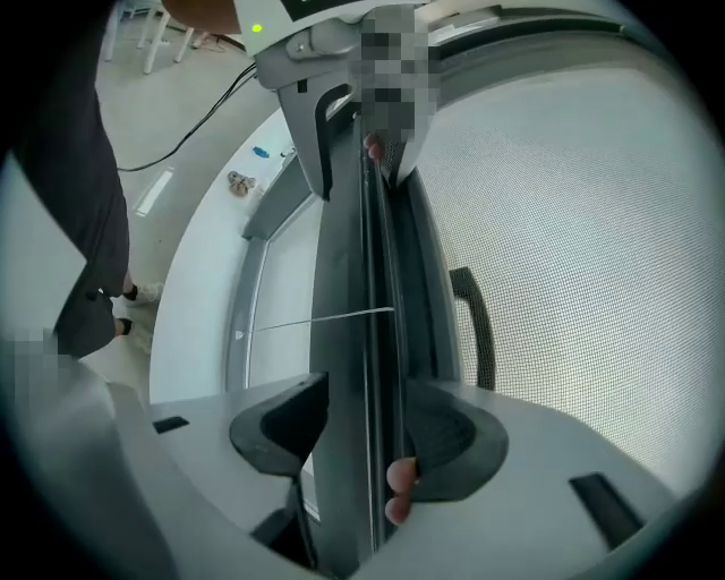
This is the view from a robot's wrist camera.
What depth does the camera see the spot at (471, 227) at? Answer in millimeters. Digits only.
174
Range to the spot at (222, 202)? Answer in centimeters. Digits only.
61.5
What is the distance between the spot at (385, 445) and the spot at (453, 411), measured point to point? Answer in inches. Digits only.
2.6
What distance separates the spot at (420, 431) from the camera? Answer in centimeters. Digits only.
7.1
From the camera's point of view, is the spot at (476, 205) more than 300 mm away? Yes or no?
No
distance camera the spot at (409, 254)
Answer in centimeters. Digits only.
11.8
